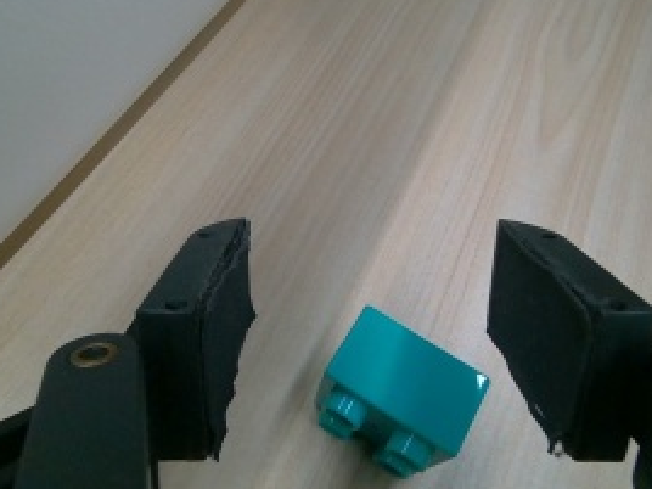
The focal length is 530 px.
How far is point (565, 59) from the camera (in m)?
0.215
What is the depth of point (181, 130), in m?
0.179
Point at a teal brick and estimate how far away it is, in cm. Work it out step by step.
Location: (402, 390)
Endpoints: (331, 358), (462, 438)
Size in the image = sqrt((462 - 331)^2 + (438 - 358)^2) = 153 px
True size: about 3.1 cm
Depth = focal length * true size / size in the image = 530 * 3.1 / 153 = 10.7 cm
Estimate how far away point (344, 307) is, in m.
0.153
